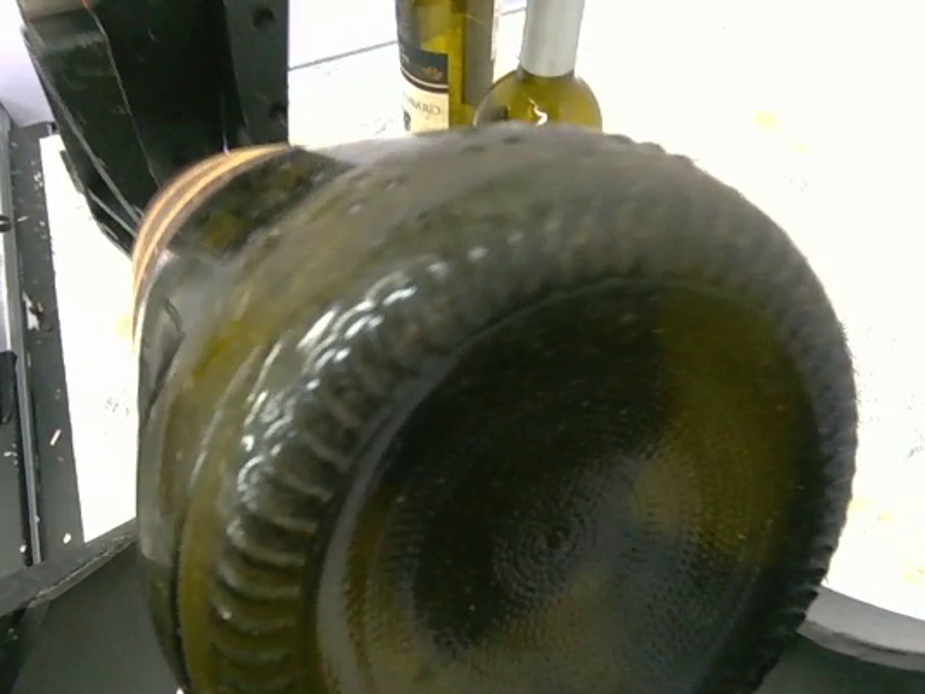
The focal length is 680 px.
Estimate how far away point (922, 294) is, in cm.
53.5
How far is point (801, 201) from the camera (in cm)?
58.5
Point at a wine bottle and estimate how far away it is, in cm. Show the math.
Location: (444, 35)
Opposite edges: (401, 66), (492, 66)
Apparent size = 492 - 401 = 91 px
True size ≈ 6.7 cm
Depth = focal length * true size / apparent size = 680 * 6.7 / 91 = 50.1 cm
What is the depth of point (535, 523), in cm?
6.6
